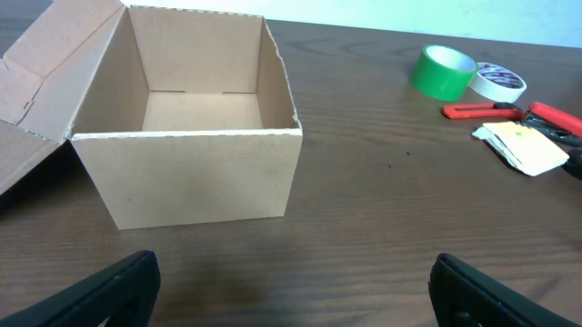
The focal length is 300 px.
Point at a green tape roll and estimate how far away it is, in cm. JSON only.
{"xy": [446, 71], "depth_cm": 42.3}
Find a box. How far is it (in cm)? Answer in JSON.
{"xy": [152, 83], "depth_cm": 34.2}
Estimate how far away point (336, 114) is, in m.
0.383
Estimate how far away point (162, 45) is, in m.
0.314
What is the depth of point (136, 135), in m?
0.169
